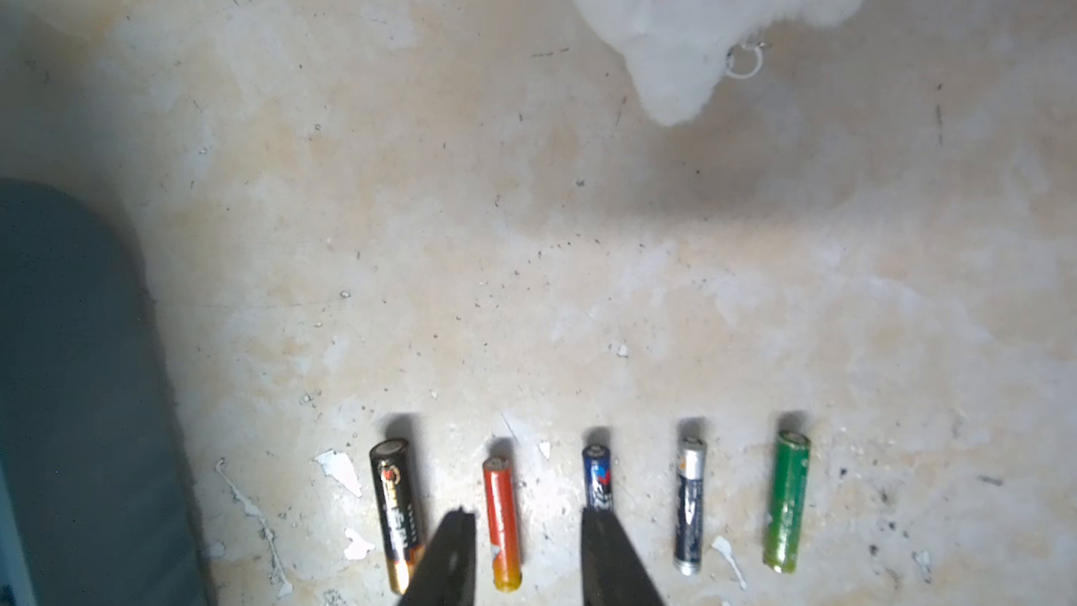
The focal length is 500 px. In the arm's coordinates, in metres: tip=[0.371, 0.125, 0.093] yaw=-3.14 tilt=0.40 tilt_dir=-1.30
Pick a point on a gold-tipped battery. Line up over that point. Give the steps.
Gold-tipped battery: at (395, 492)
Going straight down, the gripper lands at: (543, 394)
Offset right in the image ≈ -0.049 m
Offset up in the image ≈ -0.030 m
Image right, in the arm's axes = (cos(yaw), sin(yaw)) = (cos(-3.14), sin(-3.14)) = (-1.000, -0.002)
Image up, in the arm's axes = (-sin(yaw), cos(yaw)) = (0.002, -1.000)
Move = offset right × image right + offset up × image up = -0.049 × (-1.000, -0.002) + (-0.030) × (0.002, -1.000) = (0.049, 0.030) m
Target = tip + move = (0.371, 0.125) + (0.049, 0.030) = (0.420, 0.155) m
Length of the move = √(0.049² + 0.030²) = 0.057 m
Lined up already (within 0.02 m)? 0.057 ≥ 0.02, so no
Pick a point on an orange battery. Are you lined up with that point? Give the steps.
Orange battery: at (499, 476)
Going straight down, the gripper lands at: (543, 394)
Offset right in the image ≈ -0.014 m
Offset up in the image ≈ -0.025 m
Image right, in the arm's axes = (cos(yaw), sin(yaw)) = (cos(-3.14), sin(-3.14)) = (-1.000, -0.002)
Image up, in the arm's axes = (-sin(yaw), cos(yaw)) = (0.002, -1.000)
Move = offset right × image right + offset up × image up = -0.014 × (-1.000, -0.002) + (-0.025) × (0.002, -1.000) = (0.014, 0.025) m
Target = tip + move = (0.371, 0.125) + (0.014, 0.025) = (0.385, 0.150) m
Length of the move = √(0.014² + 0.025²) = 0.029 m
Lined up (within 0.02 m)? 0.029 ≥ 0.02, so no
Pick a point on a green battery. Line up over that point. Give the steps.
Green battery: at (793, 445)
Going straight down, the gripper lands at: (543, 394)
Offset right in the image ≈ 0.081 m
Offset up in the image ≈ -0.009 m
Image right, in the arm's axes = (cos(yaw), sin(yaw)) = (cos(-3.14), sin(-3.14)) = (-1.000, -0.002)
Image up, in the arm's axes = (-sin(yaw), cos(yaw)) = (0.002, -1.000)
Move = offset right × image right + offset up × image up = 0.081 × (-1.000, -0.002) + (-0.009) × (0.002, -1.000) = (-0.081, 0.009) m
Target = tip + move = (0.371, 0.125) + (-0.081, 0.009) = (0.290, 0.134) m
Length of the move = √((-0.081)² + 0.009²) = 0.081 m
Lined up already (within 0.02 m)? 0.081 ≥ 0.02, so no
